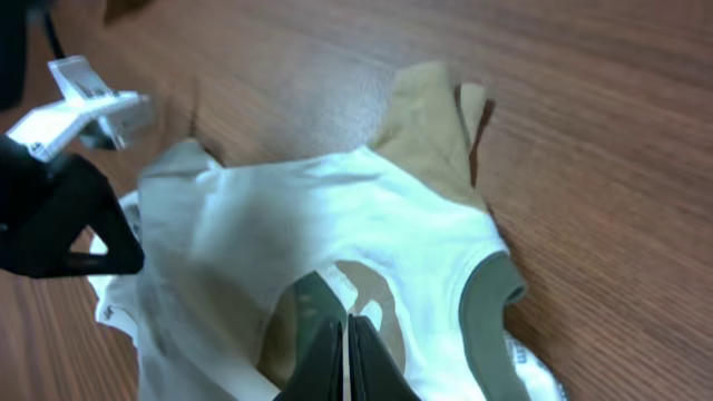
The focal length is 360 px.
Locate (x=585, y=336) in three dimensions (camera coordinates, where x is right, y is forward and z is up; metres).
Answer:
(0.097, 0.149, -0.057)

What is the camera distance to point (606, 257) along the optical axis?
0.503 feet

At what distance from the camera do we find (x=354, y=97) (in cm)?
23.5

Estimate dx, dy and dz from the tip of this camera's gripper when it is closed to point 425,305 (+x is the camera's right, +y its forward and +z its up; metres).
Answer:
(0.036, 0.083, -0.017)

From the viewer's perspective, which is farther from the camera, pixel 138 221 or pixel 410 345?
pixel 138 221

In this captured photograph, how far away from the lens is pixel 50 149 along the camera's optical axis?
0.687 ft

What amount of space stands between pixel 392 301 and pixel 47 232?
0.188 meters

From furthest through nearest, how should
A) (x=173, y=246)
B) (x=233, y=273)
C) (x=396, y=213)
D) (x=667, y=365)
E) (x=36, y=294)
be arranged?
(x=36, y=294), (x=173, y=246), (x=233, y=273), (x=396, y=213), (x=667, y=365)

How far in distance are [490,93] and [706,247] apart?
0.114 meters

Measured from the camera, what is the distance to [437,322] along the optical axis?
0.564 ft

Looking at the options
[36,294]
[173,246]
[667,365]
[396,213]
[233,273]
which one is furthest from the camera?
[36,294]

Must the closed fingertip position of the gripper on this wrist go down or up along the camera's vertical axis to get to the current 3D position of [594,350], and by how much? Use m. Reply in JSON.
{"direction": "down", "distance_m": 0.027}

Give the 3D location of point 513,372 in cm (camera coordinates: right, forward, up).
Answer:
(6.7, 15.0, -7.2)

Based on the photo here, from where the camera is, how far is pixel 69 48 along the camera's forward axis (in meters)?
0.451

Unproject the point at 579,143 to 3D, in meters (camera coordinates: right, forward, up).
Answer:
(0.108, 0.170, 0.027)

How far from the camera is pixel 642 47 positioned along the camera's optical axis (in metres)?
0.170

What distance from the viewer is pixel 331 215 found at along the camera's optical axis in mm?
216

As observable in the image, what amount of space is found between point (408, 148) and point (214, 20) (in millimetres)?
241

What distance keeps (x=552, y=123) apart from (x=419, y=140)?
0.221ft

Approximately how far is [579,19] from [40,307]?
0.464m

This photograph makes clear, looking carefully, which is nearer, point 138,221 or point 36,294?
point 138,221

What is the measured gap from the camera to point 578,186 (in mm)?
166

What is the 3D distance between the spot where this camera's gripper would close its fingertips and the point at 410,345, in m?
0.093

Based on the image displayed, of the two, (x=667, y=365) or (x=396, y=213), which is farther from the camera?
(x=396, y=213)

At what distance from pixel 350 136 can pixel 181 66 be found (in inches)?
8.10

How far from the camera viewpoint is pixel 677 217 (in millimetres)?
147

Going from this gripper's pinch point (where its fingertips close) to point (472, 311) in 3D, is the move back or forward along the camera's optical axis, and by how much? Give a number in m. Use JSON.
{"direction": "forward", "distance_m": 0.069}
